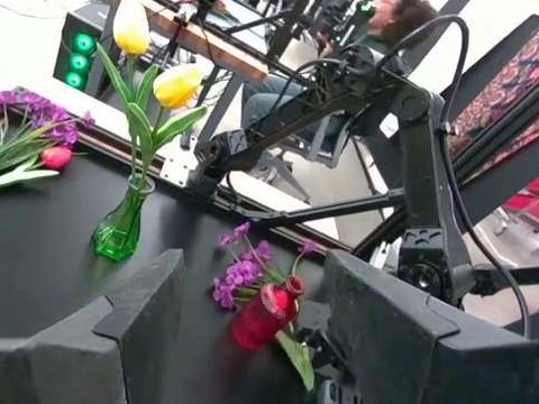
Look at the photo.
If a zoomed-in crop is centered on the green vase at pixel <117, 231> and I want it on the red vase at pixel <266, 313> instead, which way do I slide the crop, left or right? right
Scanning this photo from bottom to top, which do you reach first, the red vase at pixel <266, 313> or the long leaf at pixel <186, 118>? the red vase
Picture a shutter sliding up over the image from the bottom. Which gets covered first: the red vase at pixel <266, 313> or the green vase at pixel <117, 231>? the red vase
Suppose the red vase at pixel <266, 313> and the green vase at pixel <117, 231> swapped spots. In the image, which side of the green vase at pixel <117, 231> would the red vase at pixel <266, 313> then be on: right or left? left
